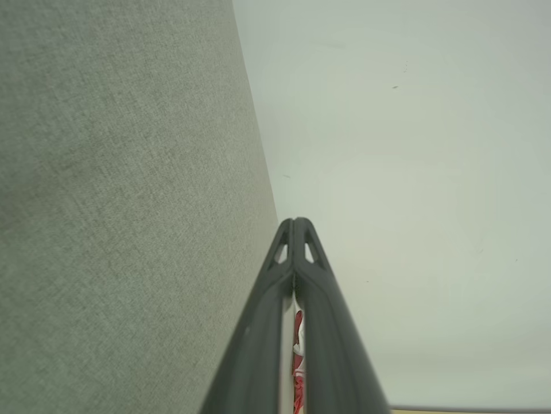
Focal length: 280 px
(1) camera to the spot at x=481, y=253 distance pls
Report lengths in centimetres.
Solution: 56.7
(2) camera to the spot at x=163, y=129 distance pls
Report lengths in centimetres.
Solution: 23.0
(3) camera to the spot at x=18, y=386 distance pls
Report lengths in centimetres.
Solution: 12.2
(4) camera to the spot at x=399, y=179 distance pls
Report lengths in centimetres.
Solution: 52.9
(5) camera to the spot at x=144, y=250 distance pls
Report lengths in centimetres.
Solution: 19.8
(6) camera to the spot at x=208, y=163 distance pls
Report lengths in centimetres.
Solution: 30.3
